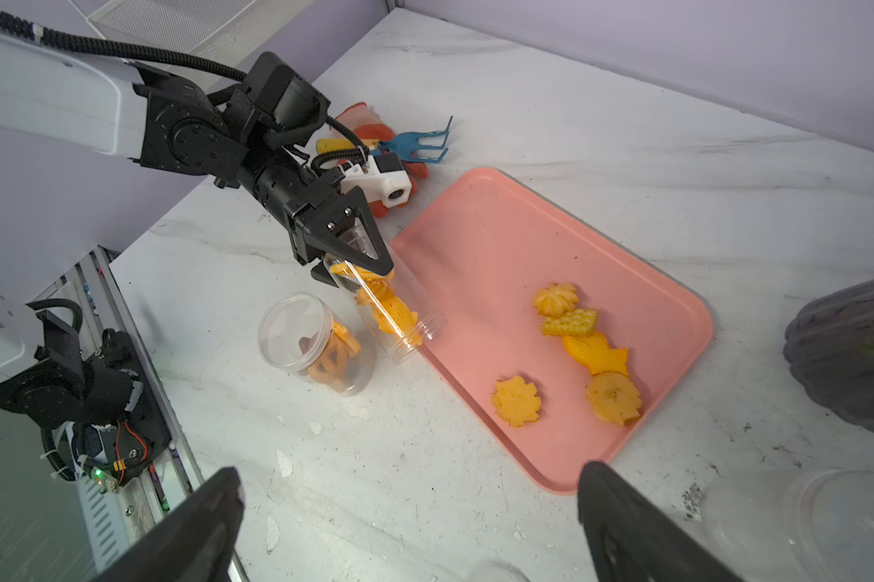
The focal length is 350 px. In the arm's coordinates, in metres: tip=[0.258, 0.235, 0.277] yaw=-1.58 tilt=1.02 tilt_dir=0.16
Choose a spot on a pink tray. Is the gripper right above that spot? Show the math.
Pink tray: pixel (491, 242)
Spot straight below the gripper: (483, 500)
Error right in the image ≈ 0.035 m
Error up in the image ≈ 0.248 m
Image right, in the arm's axes = (cos(yaw), sin(yaw)) = (cos(-1.58), sin(-1.58)) = (-0.009, -1.000)
Image up, in the arm's axes = (-sin(yaw), cos(yaw)) = (1.000, -0.009)
Move = error right · image right + error up · image up = 0.035 · (-0.009, -1.000) + 0.248 · (1.000, -0.009) = (0.248, -0.037) m
Goal = tip + move = (0.258, 0.235) + (0.248, -0.037) = (0.506, 0.198) m
Distance to move = √(0.248² + (-0.037)²) = 0.251 m
Lined up (within 0.02 m)? 0.251 ≥ 0.02, so no
